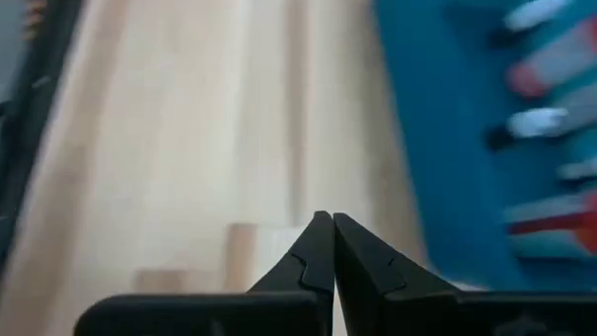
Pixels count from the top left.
- straight-line distance point [445, 193] to point [133, 125] (mm): 178
- range to point [310, 34] (mm): 237
- measured depth of point [133, 125] (mm): 182
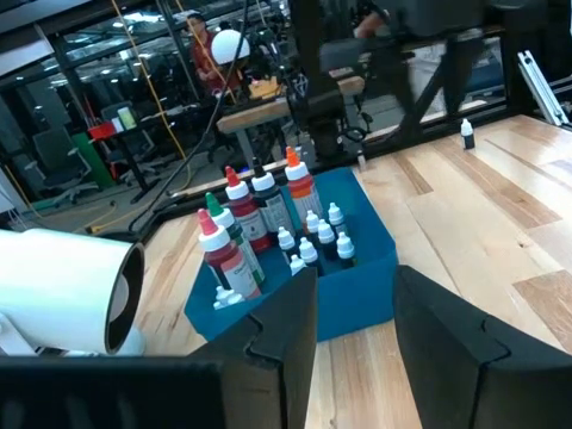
- straight-line distance point [303, 252] to point [476, 105] (mm): 565
- range to point [476, 105] (mm): 747
- measured depth of point [418, 324] (mm): 80
